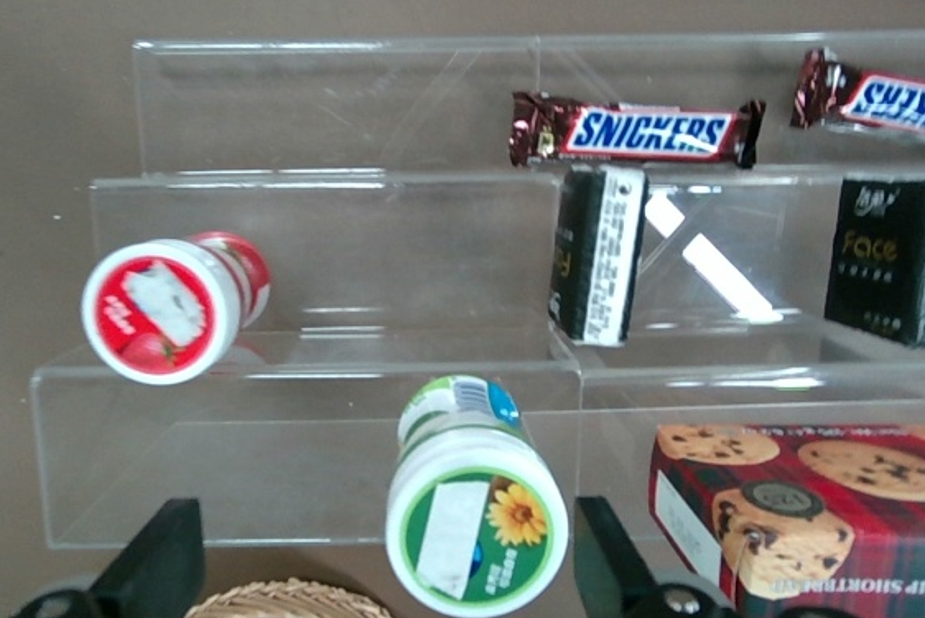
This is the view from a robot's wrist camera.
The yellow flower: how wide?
1.3 cm
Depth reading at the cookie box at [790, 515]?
19.8 cm
